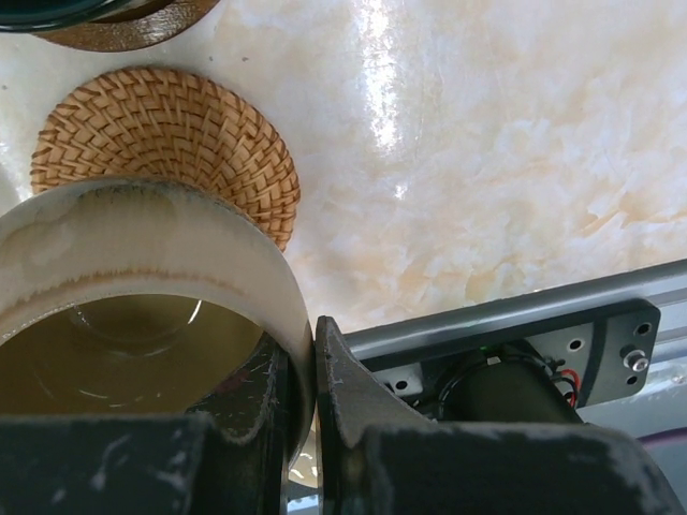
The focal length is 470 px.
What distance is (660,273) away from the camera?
0.872 feet

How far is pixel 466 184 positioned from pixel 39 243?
17.5 cm

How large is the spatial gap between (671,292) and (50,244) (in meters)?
0.308

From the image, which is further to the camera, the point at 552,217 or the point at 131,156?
the point at 552,217

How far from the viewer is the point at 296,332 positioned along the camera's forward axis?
0.372 feet

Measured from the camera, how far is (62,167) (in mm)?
175

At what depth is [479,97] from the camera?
7.79 inches

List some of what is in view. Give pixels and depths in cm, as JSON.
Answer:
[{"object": "woven coaster", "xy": [169, 134], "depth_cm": 17.8}, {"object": "tan cup", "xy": [110, 241], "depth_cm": 9.5}]

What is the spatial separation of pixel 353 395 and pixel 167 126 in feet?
0.452

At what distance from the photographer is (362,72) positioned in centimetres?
18.5

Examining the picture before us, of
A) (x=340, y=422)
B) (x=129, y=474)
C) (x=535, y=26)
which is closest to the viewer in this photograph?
(x=129, y=474)

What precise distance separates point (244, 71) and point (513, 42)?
0.108 m

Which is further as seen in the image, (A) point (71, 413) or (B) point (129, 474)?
(A) point (71, 413)

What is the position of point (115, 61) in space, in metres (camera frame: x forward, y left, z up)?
(0.166, 0.084, 0.072)

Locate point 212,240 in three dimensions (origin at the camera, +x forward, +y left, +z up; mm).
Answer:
(107, 31, 4)

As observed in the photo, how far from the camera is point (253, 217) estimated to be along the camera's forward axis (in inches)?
7.87

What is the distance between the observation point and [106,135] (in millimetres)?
173

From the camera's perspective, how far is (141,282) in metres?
0.090
